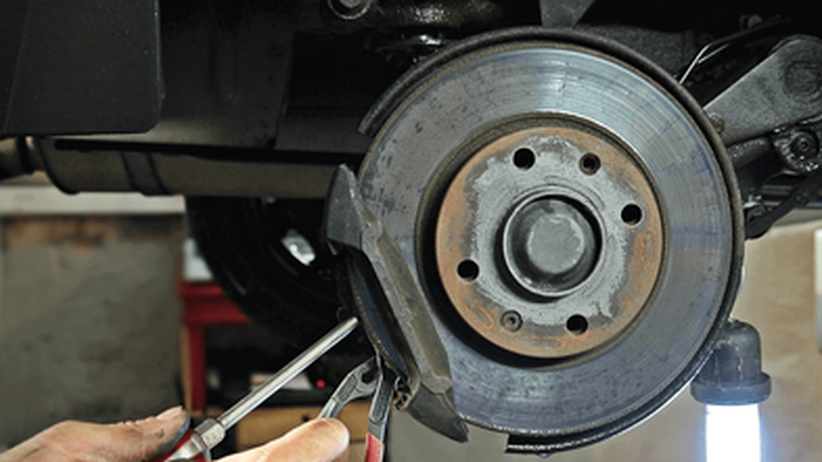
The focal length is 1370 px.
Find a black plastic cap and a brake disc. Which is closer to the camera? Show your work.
Black plastic cap: at (733, 371), depth: about 104.0 cm
Brake disc: at (559, 233), depth: about 91.5 cm
Comparison: 91.5 < 104.0
Answer: brake disc
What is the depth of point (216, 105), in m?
1.286
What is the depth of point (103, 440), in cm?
90.3
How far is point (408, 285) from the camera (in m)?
0.916
